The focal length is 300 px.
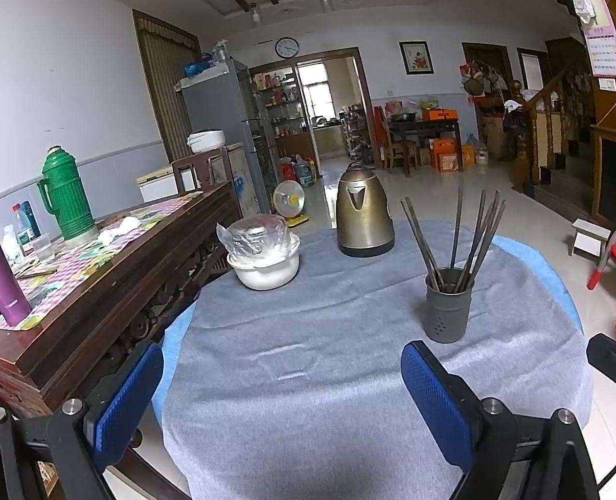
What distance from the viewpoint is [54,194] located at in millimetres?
657

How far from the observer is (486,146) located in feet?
12.87

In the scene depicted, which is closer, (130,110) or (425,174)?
(130,110)

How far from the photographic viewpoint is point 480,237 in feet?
1.36

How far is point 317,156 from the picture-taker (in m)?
4.70

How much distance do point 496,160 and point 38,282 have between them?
17.280 feet

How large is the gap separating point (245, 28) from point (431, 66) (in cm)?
292.5

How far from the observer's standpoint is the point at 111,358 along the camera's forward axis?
1.441 ft

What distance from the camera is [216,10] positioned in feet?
9.11

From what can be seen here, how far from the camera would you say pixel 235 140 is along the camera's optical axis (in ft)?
9.45

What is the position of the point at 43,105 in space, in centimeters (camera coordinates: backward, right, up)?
(-103.6, -144.3, 84.4)

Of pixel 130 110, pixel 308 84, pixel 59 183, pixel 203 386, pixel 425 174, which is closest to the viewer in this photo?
pixel 203 386

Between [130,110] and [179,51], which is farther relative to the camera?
[179,51]

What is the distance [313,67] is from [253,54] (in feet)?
3.19

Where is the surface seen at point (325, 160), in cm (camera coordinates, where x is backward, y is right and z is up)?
(-500.1, 31.8, 153.2)

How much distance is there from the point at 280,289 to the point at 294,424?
0.37m

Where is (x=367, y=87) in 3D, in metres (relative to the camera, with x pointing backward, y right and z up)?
(-4.119, 0.965, 2.517)

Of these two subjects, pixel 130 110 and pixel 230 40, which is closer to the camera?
pixel 130 110

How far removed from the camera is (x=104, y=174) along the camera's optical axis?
1.59 m

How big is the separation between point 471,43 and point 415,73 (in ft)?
4.28

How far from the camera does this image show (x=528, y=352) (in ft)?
1.19

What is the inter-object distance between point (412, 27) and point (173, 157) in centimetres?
412.4

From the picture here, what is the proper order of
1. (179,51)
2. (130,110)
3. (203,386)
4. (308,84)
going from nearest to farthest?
1. (203,386)
2. (130,110)
3. (179,51)
4. (308,84)
